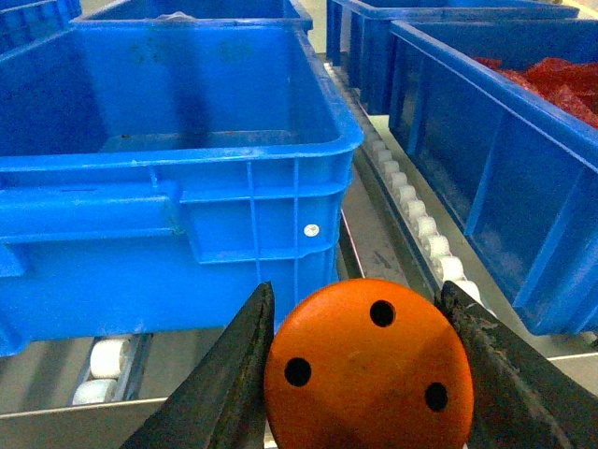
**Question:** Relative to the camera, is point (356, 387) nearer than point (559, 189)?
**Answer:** yes

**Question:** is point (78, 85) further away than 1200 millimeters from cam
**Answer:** no

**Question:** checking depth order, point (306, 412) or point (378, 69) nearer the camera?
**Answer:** point (306, 412)

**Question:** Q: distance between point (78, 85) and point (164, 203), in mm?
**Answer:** 432 millimeters

